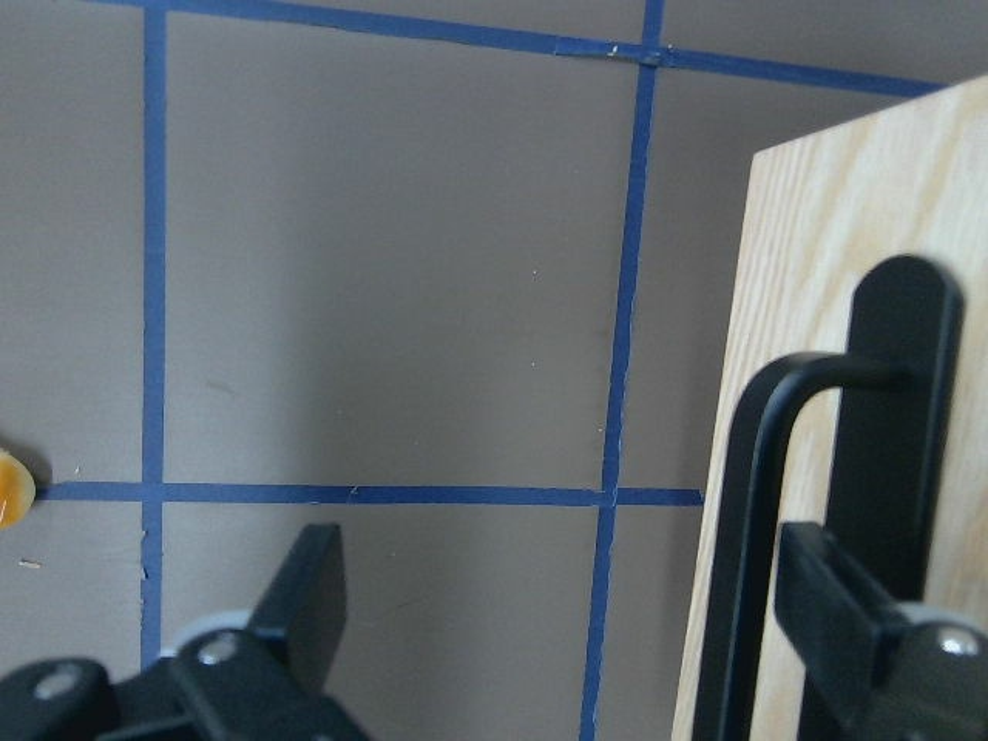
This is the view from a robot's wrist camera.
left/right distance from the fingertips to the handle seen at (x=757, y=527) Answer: The side-to-side move that centers the gripper on the handle seen at (x=757, y=527) is 3.8 cm right.
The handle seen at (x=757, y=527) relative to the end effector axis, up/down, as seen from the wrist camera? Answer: In the tool frame, the up-or-down offset from the tool line to the handle seen at (x=757, y=527) is 1.1 cm up.
